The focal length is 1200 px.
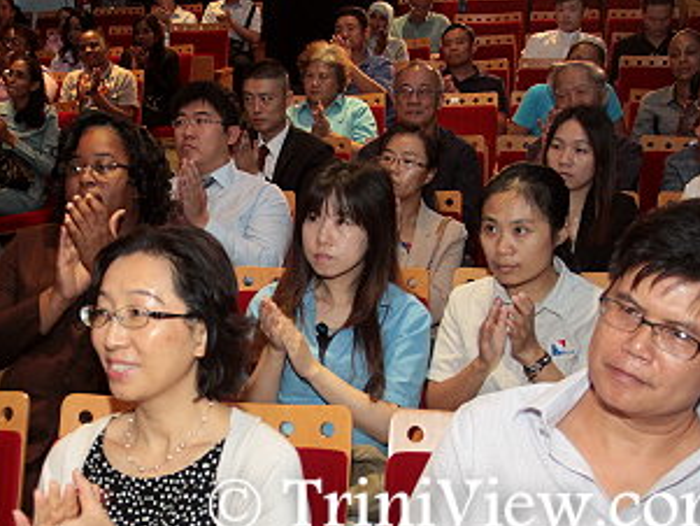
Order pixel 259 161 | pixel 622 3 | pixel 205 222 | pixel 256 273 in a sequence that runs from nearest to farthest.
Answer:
pixel 256 273, pixel 205 222, pixel 259 161, pixel 622 3

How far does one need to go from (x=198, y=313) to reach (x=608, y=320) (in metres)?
0.62

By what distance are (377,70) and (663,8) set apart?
1958 mm

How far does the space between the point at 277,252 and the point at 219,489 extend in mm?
2176

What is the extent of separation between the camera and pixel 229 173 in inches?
164

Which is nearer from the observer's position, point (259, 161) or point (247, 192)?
point (247, 192)

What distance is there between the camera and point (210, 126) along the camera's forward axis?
4.15 m

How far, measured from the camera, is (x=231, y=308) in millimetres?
1969

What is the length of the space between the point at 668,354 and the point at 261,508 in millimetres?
623

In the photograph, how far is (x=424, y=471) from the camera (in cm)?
186

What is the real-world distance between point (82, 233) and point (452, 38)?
5.06 meters

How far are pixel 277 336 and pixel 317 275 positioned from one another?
279 millimetres

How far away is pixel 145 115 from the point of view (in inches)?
343

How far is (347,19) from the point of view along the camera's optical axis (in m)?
8.26

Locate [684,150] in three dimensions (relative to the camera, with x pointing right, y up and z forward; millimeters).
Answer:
(1264, 422, 4794)

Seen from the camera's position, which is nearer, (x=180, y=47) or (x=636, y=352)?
(x=636, y=352)

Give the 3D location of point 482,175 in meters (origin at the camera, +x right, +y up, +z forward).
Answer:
(0.54, 0.35, 5.07)

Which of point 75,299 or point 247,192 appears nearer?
point 75,299

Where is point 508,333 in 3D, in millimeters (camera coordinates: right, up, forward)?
(335, -153, 2623)

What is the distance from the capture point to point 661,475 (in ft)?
5.55

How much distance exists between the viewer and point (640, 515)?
1653 mm

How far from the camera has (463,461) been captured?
5.72 feet

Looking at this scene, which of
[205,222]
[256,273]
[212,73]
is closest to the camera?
[256,273]
